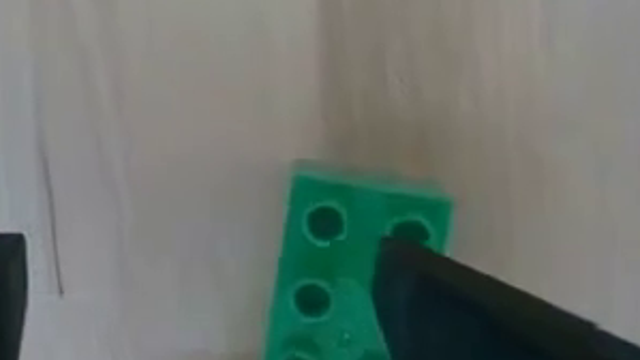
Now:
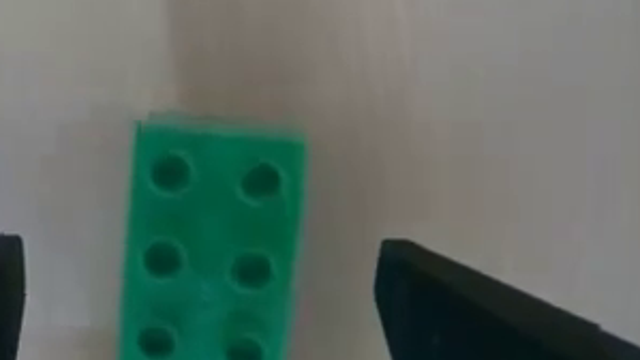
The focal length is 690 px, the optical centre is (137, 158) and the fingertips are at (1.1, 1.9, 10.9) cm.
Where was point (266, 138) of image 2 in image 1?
[416, 196]
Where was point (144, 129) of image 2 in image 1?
[300, 179]
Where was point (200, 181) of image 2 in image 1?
[351, 231]
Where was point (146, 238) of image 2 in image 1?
[297, 280]
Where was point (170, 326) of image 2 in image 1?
[313, 359]
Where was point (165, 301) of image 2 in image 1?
[311, 336]
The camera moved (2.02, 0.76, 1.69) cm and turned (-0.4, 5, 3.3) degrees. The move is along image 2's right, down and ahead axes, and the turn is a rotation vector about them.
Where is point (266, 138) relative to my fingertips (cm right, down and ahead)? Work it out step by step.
In image 1: (416, 196)
Lens distortion: small
Corrected for the turn = (416, 196) rotated by (0.4, -5, -3.3) degrees = (350, 176)
Disparity in x = 350 - 266 = 84 px
Pixels from centre = 350 - 137 = 213 px
Depth = (focal length * move right - pixels from centre * move ahead) / disparity = (690 * 2.02 - 213 * 1.69) / 84 = (1393.8 - 359.97) / 84 = 1033.83 / 84 = 12.3 cm
Right of the camera = (x - centre x) * depth / focal length = (266 - 137) * 12.3 / 690 = 2.3 cm
Down from the camera = (y - centre y) * depth / focal length = (138 - 158) * 12.3 / 690 = -0.4 cm
From the fingertips = (right, down, depth) - fingertips = (2.3, -0.4, 12.3) - (1.1, 1.9, 10.9) = (1.2, -2.3, 1.4) cm
Between the fingers? no
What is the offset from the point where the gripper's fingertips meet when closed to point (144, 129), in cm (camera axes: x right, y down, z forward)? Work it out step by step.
In image 1: (300, 179)
Lens distortion: small
Corrected for the turn = (300, 179) rotated by (0.4, -5, -3.3) degrees = (238, 166)
Disparity in x = 238 - 144 = 94 px
Pixels from centre = 238 - 137 = 101 px
Depth = (focal length * move right - pixels from centre * move ahead) / disparity = (690 * 2.02 - 101 * 1.69) / 94 = (1393.8 - 170.69) / 94 = 1223.11 / 94 = 13.0 cm
Right of the camera = (x - centre x) * depth / focal length = (144 - 137) * 13.0 / 690 = 0.1 cm
Down from the camera = (y - centre y) * depth / focal length = (129 - 158) * 13.0 / 690 = -0.5 cm
From the fingertips = (right, down, depth) - fingertips = (0.1, -0.5, 13.0) - (1.1, 1.9, 10.9) = (-1.0, -2.4, 2.1) cm
Between the fingers? no
